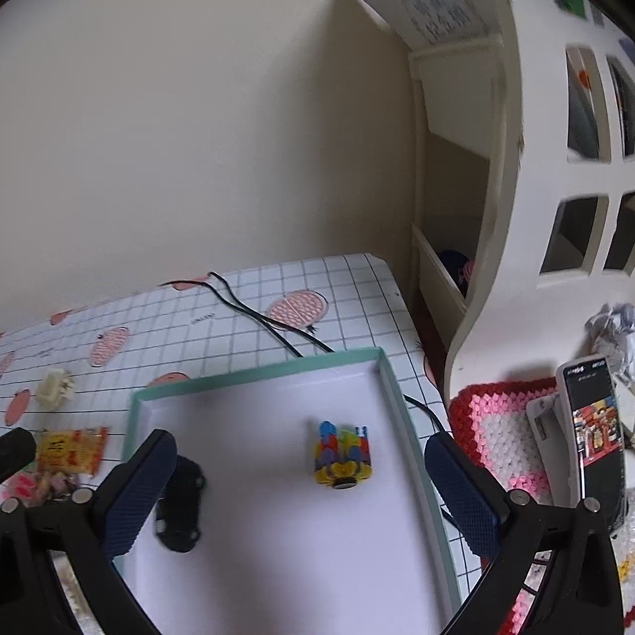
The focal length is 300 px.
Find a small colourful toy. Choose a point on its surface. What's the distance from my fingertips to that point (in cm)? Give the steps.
Where the fingertips would meet: pixel (299, 423), depth ≈ 12.9 cm
Small colourful toy: pixel (342, 459), depth ≈ 17.5 cm
Ahead = object depth − fingertip depth = 17.5 − 12.9 = 4.6 cm
Right of the fingertips ≈ 2.7 cm
Down from the fingertips ≈ 3.8 cm
Distance = √(ahead² + right² + down²) = √(4.6² + 2.7² + 3.8²) = 6.5 cm
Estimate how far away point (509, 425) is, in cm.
20.5
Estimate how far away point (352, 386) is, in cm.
24.8
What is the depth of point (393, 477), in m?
0.191
